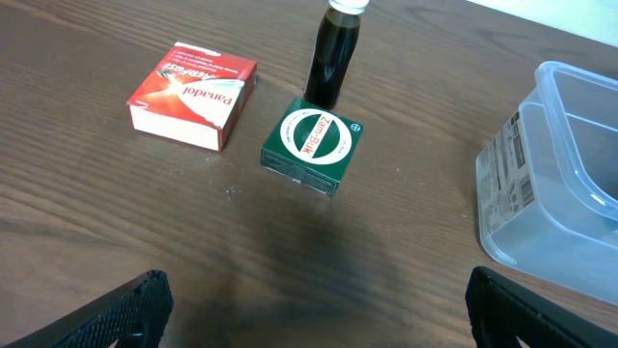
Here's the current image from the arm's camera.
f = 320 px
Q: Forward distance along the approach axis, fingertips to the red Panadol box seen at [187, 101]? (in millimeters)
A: 163 mm
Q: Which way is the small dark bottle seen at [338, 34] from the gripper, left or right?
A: right
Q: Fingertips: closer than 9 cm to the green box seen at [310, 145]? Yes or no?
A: no
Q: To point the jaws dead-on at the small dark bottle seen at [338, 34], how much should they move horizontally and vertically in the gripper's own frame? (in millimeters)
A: right 21 mm, up 63 mm
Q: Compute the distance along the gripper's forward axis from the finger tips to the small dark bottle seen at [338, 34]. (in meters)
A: 0.189 m
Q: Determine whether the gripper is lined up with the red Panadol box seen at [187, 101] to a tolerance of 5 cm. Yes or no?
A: no
